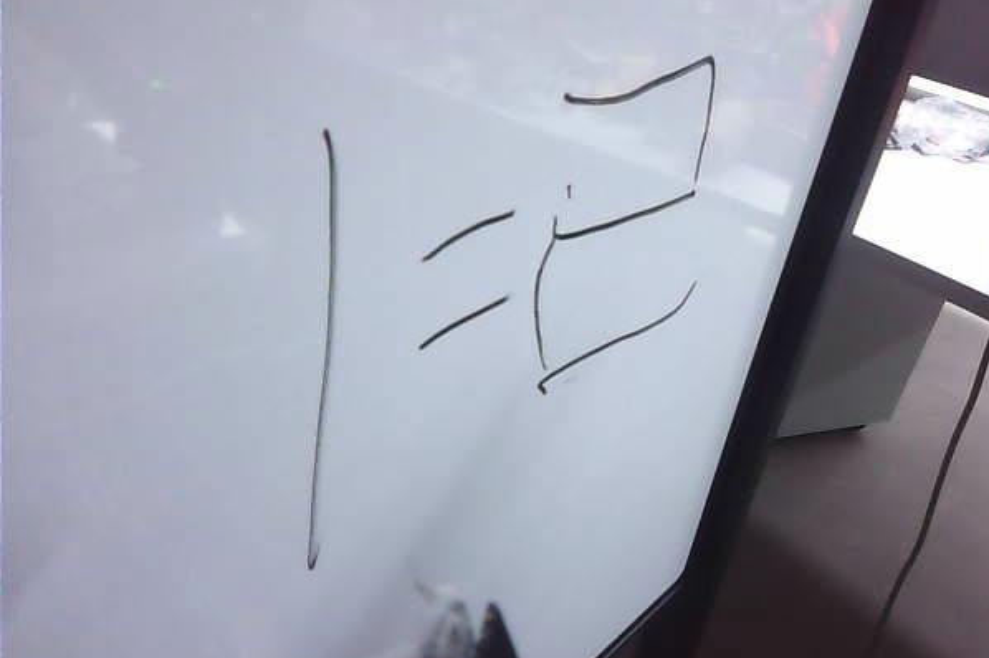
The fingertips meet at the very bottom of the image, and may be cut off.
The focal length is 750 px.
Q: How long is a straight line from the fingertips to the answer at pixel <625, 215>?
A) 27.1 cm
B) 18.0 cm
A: B)
